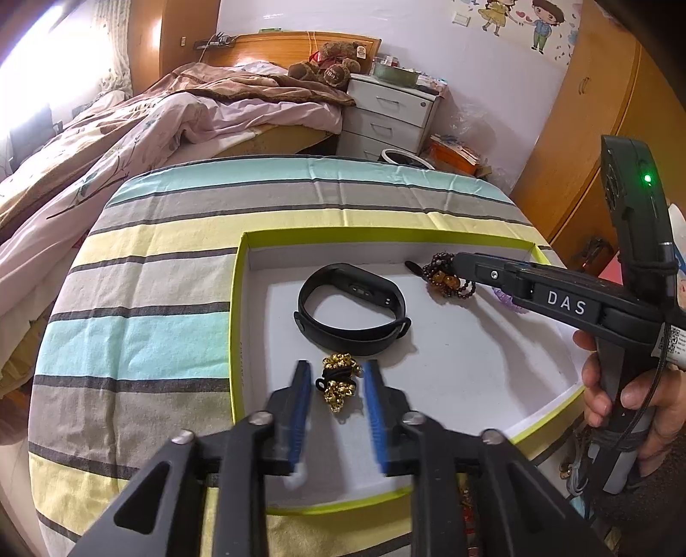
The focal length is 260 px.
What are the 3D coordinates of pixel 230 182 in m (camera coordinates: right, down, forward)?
(-0.115, -0.123, 0.240)

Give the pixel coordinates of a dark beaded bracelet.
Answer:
[446, 279]

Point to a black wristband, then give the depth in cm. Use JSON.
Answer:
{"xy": [351, 315], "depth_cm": 16.4}

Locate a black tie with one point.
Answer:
[338,381]

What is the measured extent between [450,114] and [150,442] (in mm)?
1683

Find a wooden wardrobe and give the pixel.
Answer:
(591, 119)

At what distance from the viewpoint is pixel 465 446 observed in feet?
0.221

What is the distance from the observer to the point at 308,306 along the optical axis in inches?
6.43

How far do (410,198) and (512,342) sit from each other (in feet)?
0.622

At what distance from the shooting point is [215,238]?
0.626 feet

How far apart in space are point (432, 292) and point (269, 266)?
11.8cm

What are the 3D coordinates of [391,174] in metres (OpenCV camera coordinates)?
(0.065, -0.160, 0.304)

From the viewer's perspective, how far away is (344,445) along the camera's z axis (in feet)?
0.383

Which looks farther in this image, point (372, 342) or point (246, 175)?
point (246, 175)

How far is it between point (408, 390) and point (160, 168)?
0.352 m

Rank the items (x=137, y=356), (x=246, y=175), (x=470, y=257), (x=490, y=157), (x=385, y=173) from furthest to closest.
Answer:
(x=490, y=157), (x=385, y=173), (x=246, y=175), (x=470, y=257), (x=137, y=356)

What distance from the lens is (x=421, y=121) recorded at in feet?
3.032

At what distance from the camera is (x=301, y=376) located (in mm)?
108

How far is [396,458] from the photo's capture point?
66 mm

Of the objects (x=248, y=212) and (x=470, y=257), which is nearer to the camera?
(x=470, y=257)

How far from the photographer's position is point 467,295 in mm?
189

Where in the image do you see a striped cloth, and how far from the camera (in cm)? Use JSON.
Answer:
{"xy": [151, 300], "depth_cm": 14.5}
